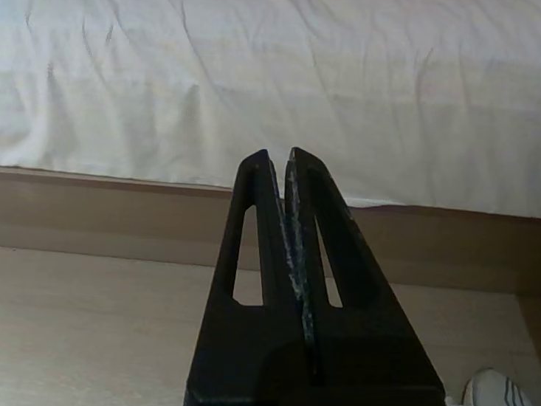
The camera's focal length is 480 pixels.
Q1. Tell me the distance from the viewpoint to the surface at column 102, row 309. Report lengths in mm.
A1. 876 millimeters

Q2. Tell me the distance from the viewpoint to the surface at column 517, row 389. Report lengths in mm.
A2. 798 millimeters

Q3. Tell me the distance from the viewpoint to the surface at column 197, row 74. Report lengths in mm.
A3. 558 millimeters

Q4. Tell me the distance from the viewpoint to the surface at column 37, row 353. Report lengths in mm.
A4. 814 millimeters

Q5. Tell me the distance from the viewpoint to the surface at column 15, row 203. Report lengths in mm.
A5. 852 millimeters

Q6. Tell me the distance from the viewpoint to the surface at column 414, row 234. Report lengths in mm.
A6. 827 millimeters

